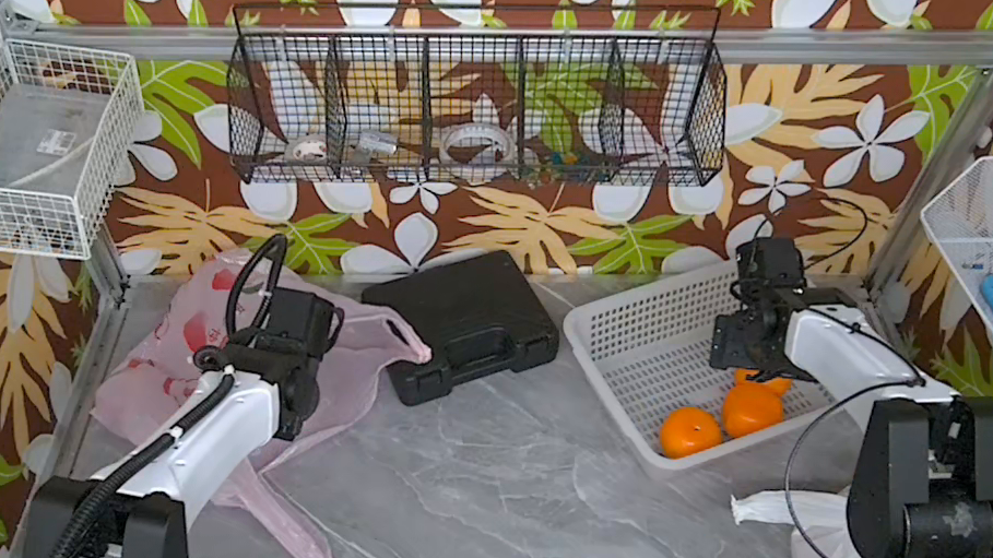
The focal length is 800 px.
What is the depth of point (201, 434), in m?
0.58
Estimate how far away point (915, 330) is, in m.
1.19
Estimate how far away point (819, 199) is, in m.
1.15
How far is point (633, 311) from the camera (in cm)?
108.3
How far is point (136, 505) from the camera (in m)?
0.50
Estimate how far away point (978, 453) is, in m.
0.58
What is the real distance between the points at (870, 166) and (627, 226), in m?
0.34
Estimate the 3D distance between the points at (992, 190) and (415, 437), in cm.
80.7
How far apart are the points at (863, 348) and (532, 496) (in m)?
0.44
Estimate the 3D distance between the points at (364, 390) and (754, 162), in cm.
61.9
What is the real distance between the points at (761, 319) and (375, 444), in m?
0.50
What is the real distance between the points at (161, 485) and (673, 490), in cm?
67.4
